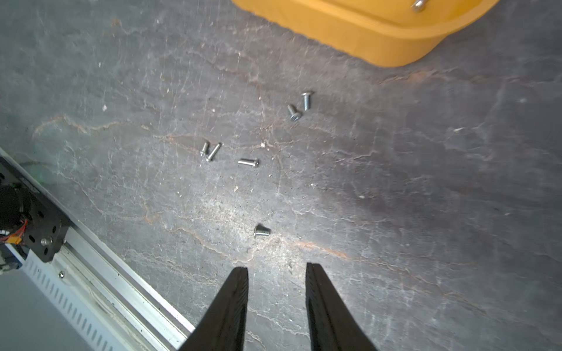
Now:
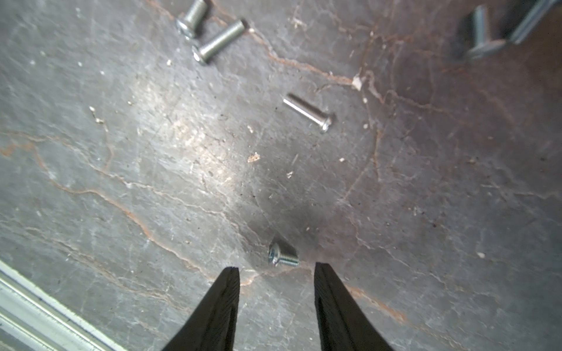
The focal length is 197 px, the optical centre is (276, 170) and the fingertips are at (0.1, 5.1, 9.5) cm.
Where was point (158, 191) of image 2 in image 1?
[203, 218]
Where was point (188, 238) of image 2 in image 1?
[219, 239]
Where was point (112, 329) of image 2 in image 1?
[192, 316]
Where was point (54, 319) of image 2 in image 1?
[165, 319]
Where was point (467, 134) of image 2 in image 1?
[314, 144]
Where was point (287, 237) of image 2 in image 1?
[261, 222]
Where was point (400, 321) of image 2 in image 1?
[345, 258]
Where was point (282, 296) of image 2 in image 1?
[271, 261]
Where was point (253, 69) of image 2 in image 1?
[226, 156]
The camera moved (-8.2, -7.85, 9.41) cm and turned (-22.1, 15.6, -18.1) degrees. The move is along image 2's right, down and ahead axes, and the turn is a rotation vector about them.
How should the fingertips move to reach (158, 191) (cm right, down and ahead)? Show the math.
In image 1: (203, 218)
Lens distortion: small
Corrected for the turn = (203, 218) rotated by (22.1, -15.6, 18.1) degrees = (132, 104)
Shift in y = 104 - 191 = -87 px
Pixels from centre = 104 - 170 = -66 px
Depth = (focal length * move down - pixels from centre * move ahead) / shift = (197 * (-7.85) - (-66) * 9.41) / (-87) = (-1546.45 - (-621.06)) / (-87) = -925.39 / (-87) = 10.6 cm
Right of the camera = (x - centre x) * depth / focal length = (158 - 276) * 10.6 / 197 = -6.3 cm
Down from the camera = (y - centre y) * depth / focal length = (191 - 170) * 10.6 / 197 = 1.1 cm
Offset = (right, down, depth) - fingertips = (-6.3, 1.1, 10.6) - (0.1, 5.1, 9.5) = (-6.4, -4.0, 1.1) cm
Between the fingers? no
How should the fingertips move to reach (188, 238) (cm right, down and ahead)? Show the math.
In image 1: (219, 239)
Lens distortion: small
Corrected for the turn = (219, 239) rotated by (22.1, -15.6, 18.1) degrees = (150, 133)
Shift in y = 133 - 238 = -105 px
Pixels from centre = 133 - 170 = -37 px
Depth = (focal length * move down - pixels from centre * move ahead) / shift = (197 * (-7.85) - (-37) * 9.41) / (-105) = (-1546.45 - (-348.17)) / (-105) = -1198.28 / (-105) = 11.4 cm
Right of the camera ~ -5.1 cm
Down from the camera ~ 3.7 cm
Offset = (right, down, depth) - fingertips = (-5.1, 3.7, 11.4) - (0.1, 5.1, 9.5) = (-5.2, -1.4, 1.9) cm
Between the fingers? no
